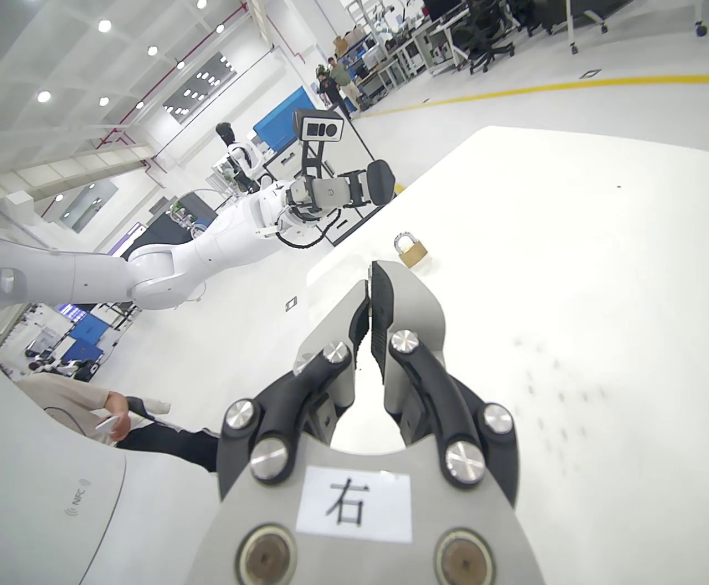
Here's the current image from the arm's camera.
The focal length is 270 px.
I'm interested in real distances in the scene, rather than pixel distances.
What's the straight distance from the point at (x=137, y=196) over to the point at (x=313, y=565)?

Measured in 3D, the distance from the point at (x=137, y=196) to the point at (x=313, y=565) is 767.2 cm.

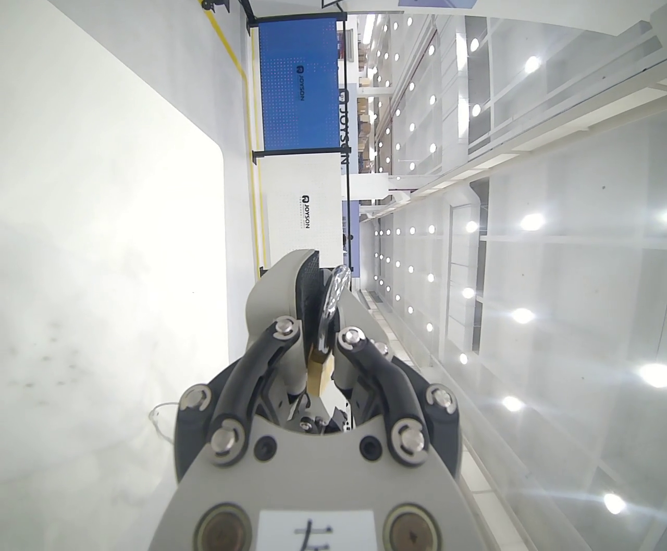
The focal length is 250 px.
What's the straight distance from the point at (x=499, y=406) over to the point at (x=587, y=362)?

Measured in 3D, the distance from the point at (x=499, y=406) to the point at (x=587, y=362) is 262.8 cm.

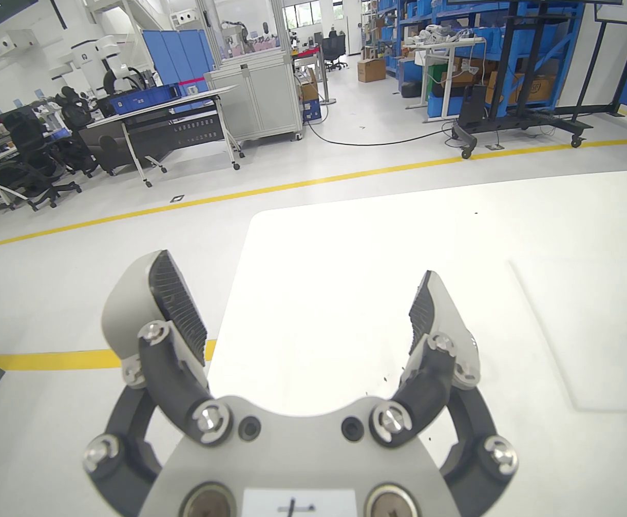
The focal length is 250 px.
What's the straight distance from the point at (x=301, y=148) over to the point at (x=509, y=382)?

Measured in 3D, the distance from the point at (x=301, y=148) to the point at (x=509, y=382) is 270.6 cm.

